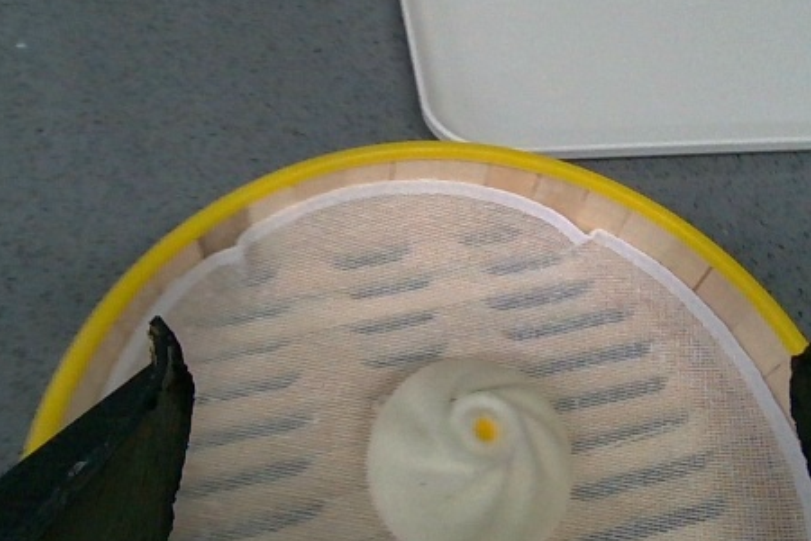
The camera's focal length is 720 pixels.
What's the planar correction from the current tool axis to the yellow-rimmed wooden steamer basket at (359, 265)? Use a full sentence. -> The sideways and vertical offset from the gripper's axis to the yellow-rimmed wooden steamer basket at (359, 265) is 3 centimetres left and 7 centimetres down.
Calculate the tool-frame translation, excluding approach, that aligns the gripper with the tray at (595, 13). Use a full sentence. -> To center the tray at (595, 13) on the tool axis, the gripper moves 9 centimetres right and 3 centimetres down.
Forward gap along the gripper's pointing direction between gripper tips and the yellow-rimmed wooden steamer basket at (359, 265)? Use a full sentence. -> Moving straight along its axis, the tool tip reaches the level of the yellow-rimmed wooden steamer basket at (359, 265) after 14 centimetres.
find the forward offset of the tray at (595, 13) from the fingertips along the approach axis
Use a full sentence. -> Projected onto the approach axis, the distance from the fingertips to the tray at (595, 13) comes to 35 centimetres.
